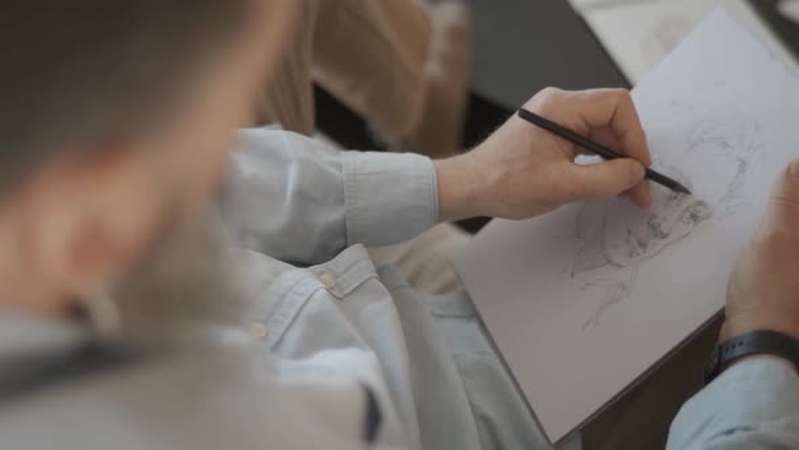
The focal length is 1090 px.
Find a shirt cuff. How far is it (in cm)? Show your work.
Position in the image: (389, 197)
Edge pixels: (347, 212), (436, 180)
Apparent size = √((436 − 347)² + (212 − 180)²) = 95 px
Real size ≈ 7.5 cm
Depth = focal length × real size ÷ apparent size = 1090 × 7.5 ÷ 95 = 86.1 cm
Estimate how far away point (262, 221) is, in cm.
84.2
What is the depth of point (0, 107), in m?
0.491
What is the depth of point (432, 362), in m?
0.830
